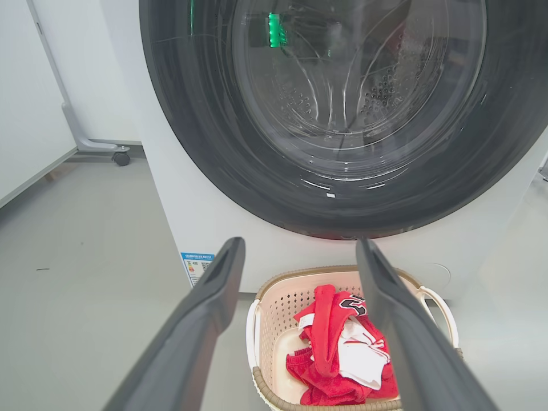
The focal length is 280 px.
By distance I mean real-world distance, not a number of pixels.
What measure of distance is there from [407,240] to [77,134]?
1.188m

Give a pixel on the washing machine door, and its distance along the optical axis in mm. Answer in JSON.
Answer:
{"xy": [197, 137], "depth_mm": 393}

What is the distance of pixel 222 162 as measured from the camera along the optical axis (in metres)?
0.404

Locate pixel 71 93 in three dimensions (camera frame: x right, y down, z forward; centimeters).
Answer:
(-68.9, -38.0, 102.1)

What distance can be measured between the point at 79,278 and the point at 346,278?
0.498 m

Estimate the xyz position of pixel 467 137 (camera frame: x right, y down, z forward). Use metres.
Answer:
(0.249, -0.088, 0.334)

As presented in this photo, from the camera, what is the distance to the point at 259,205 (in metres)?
0.425

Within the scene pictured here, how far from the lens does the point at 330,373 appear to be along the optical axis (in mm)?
335

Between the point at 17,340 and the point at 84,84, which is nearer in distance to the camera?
the point at 17,340

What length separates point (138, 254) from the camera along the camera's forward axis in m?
0.613

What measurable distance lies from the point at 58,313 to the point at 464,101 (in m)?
0.699

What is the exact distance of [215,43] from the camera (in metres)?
0.340

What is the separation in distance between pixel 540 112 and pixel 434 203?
0.515ft

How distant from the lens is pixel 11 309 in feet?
1.592

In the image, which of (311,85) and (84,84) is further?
(84,84)

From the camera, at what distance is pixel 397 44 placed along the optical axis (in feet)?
1.101

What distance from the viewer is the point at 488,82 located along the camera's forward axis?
0.305m

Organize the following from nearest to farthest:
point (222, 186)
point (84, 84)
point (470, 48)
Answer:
point (470, 48), point (222, 186), point (84, 84)
